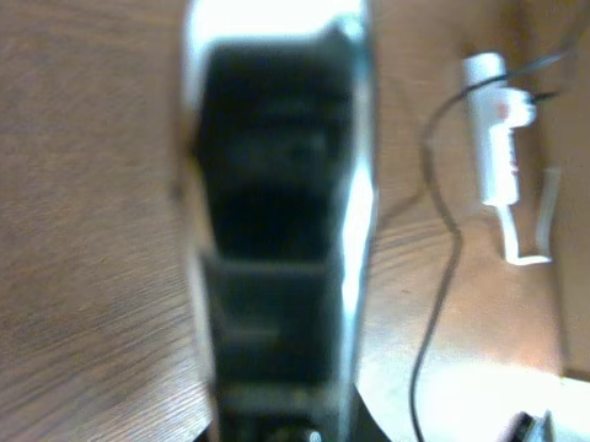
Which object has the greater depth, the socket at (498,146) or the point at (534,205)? The point at (534,205) is further.
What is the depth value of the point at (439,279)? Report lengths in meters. 0.430 m.
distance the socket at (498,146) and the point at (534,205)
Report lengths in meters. Approximately 0.266 m.
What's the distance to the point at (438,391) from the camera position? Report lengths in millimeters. 410 mm, roughly.
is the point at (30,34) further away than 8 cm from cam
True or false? True.
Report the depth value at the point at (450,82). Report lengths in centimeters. Roughly 49.2 cm from the viewpoint.
